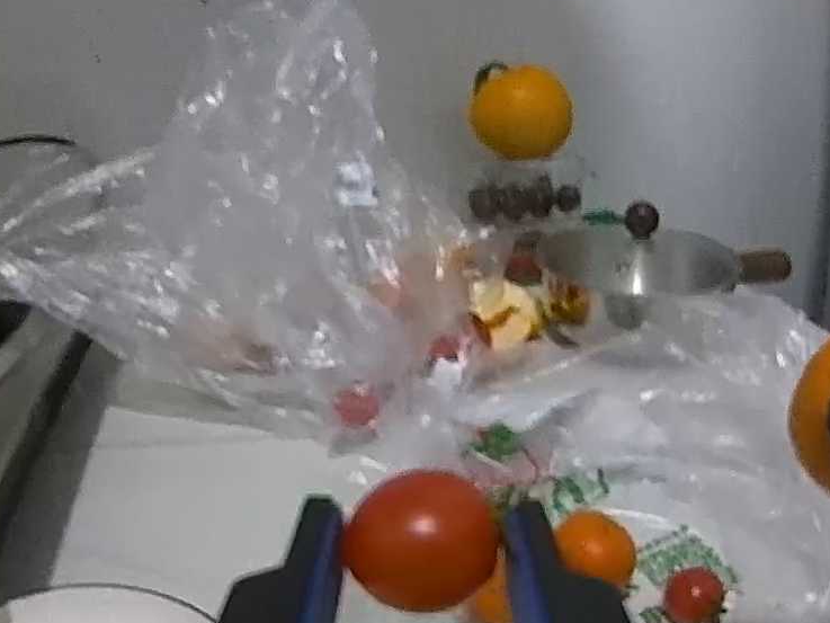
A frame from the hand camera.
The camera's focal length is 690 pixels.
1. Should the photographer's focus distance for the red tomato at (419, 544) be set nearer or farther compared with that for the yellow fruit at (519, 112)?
Nearer
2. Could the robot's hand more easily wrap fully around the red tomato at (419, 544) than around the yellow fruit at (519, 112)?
Yes
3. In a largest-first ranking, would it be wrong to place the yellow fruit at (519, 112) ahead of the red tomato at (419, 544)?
No
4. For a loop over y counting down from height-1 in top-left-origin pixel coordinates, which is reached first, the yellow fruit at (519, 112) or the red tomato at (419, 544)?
The red tomato
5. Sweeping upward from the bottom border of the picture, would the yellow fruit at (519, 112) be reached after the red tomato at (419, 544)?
Yes
